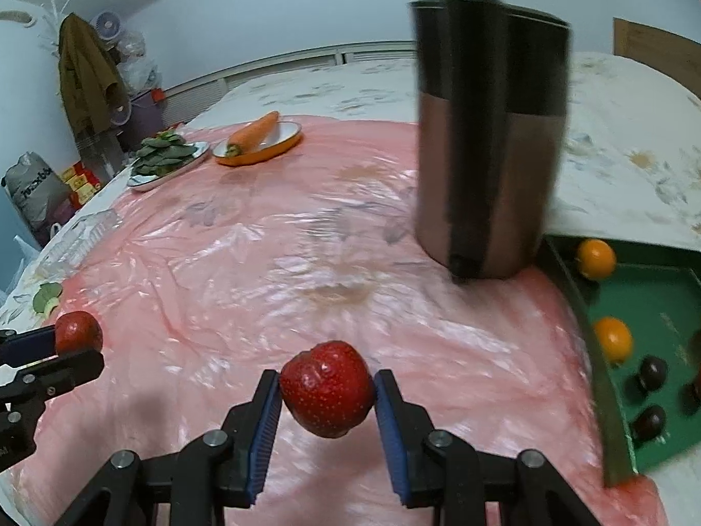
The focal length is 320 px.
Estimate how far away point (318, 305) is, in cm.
25.0
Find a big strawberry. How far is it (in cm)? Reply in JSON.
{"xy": [328, 392], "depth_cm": 9.9}
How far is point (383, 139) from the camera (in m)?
0.437
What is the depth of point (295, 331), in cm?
23.5
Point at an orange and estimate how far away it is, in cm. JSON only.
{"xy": [594, 255], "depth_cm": 20.7}
